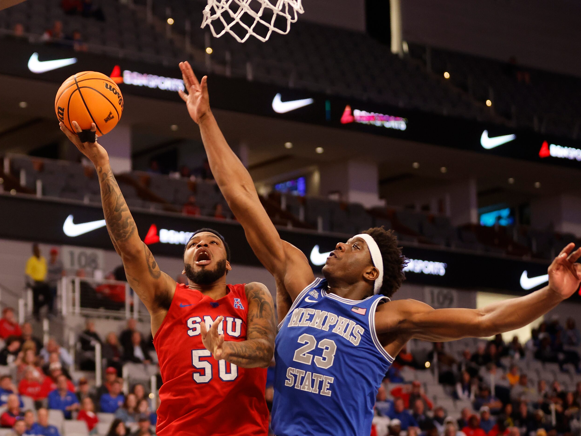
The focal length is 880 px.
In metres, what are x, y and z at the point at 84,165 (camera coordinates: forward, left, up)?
(17.28, 4.03, 1.02)

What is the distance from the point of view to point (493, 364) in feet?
56.5

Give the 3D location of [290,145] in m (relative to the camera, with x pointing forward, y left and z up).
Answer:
(22.58, -0.01, 1.85)

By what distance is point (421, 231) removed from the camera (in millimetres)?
21564

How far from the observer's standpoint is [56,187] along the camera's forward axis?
54.9 ft

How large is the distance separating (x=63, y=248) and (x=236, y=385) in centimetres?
1352

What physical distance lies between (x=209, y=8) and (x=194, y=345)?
2366 millimetres

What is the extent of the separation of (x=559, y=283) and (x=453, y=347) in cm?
1522

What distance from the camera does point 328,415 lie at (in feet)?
13.3

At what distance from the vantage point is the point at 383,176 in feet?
85.9

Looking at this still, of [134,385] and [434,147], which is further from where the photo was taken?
[434,147]

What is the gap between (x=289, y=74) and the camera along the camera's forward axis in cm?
2066

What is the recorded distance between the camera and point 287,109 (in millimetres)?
20125

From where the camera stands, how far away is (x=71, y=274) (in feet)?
55.2

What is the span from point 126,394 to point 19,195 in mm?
5667

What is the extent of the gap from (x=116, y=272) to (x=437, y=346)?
663 centimetres

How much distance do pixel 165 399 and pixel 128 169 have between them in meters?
15.9

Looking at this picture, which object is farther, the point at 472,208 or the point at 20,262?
the point at 472,208

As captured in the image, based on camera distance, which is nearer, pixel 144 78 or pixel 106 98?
pixel 106 98

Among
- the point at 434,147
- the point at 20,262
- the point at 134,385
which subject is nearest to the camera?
the point at 134,385

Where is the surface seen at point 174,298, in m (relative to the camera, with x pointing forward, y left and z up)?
(4.58, 0.60, -0.42)

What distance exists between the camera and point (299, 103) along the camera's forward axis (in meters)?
20.3

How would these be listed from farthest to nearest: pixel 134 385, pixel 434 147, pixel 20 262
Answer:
pixel 434 147 → pixel 20 262 → pixel 134 385
